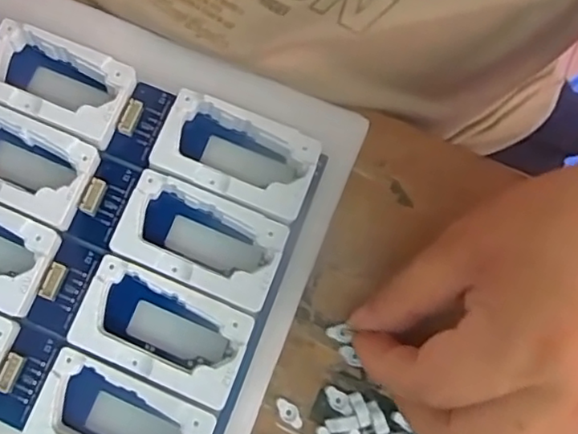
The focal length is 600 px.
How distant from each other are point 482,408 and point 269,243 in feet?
0.312

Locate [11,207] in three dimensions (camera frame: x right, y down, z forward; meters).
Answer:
(-0.119, -0.004, 0.238)

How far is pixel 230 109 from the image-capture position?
265 millimetres

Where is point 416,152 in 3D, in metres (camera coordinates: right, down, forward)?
(0.058, -0.032, 0.311)

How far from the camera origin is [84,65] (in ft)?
0.859

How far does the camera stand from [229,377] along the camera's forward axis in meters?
0.243

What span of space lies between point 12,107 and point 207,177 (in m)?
0.093

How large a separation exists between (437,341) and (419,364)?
0.41 inches

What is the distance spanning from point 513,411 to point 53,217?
18.2 cm

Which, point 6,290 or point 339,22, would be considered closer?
point 6,290

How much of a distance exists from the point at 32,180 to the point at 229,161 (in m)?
0.093

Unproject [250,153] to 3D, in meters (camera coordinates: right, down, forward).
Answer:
(-0.020, -0.030, 0.281)

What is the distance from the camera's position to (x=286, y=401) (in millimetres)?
270

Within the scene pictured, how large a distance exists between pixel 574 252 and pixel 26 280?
0.199m

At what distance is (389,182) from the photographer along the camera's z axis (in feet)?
1.000

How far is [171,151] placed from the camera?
259mm

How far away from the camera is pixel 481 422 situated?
0.226 metres

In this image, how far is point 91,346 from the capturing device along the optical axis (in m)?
0.232

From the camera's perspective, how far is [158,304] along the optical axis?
0.848 ft
